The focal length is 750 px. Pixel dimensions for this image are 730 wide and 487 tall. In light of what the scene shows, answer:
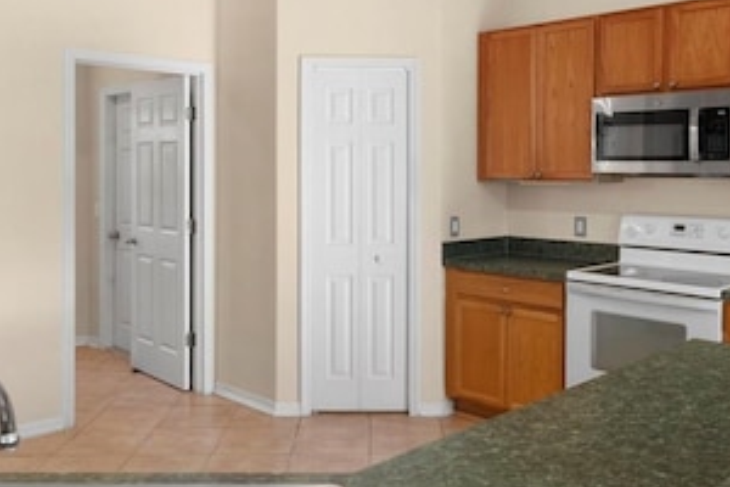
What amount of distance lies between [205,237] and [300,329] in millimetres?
868

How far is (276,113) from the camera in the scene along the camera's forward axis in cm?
418

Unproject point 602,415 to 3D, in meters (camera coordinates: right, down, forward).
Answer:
(0.47, 0.33, 1.49)

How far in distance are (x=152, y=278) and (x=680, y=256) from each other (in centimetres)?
328

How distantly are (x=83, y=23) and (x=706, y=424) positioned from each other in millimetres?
3768

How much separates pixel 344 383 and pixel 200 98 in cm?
191

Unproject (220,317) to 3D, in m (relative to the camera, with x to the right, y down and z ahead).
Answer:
(-0.88, 0.44, 4.71)

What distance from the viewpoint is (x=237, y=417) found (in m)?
4.34

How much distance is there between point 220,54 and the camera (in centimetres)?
456

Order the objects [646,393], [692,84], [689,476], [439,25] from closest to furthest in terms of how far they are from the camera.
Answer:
[689,476], [646,393], [692,84], [439,25]

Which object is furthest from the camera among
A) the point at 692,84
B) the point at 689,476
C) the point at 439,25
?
the point at 439,25

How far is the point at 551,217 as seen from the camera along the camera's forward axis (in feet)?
14.6

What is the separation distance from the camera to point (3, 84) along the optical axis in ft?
12.5

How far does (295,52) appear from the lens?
13.6ft

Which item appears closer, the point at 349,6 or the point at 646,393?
the point at 646,393

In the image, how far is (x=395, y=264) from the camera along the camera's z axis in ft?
14.1

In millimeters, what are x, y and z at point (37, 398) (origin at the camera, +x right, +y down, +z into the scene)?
(-1704, 792, 4067)

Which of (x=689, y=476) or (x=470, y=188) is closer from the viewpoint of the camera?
(x=689, y=476)

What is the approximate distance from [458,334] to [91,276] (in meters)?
3.16

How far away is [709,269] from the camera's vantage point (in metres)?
3.74

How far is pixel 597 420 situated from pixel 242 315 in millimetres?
3309

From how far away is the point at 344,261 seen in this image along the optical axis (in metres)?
4.30

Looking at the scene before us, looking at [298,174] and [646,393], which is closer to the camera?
[646,393]
